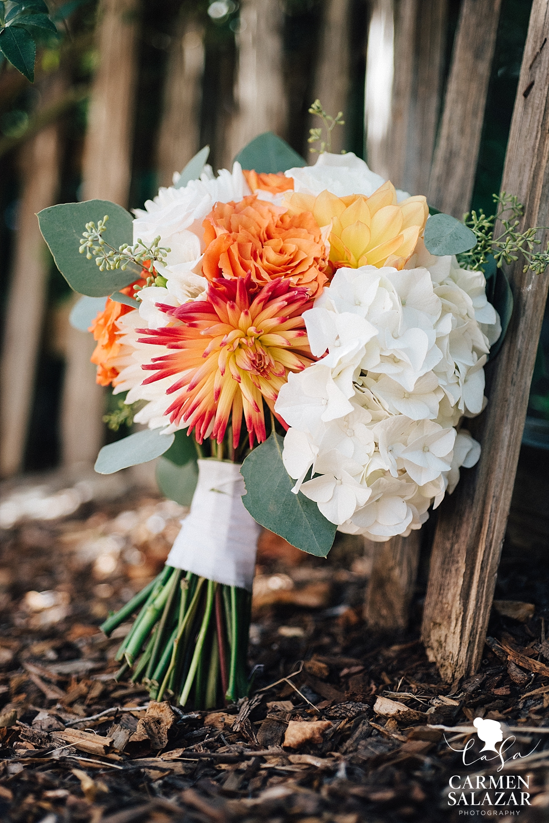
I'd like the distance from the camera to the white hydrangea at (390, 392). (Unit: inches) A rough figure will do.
19 inches
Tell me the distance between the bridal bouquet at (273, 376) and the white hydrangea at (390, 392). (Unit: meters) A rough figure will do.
0.07 meters
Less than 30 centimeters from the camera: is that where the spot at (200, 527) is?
no
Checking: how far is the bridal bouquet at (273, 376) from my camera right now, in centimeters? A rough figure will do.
48 centimeters
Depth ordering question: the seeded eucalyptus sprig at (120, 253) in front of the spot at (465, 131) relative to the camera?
yes
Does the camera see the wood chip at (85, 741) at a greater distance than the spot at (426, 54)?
no
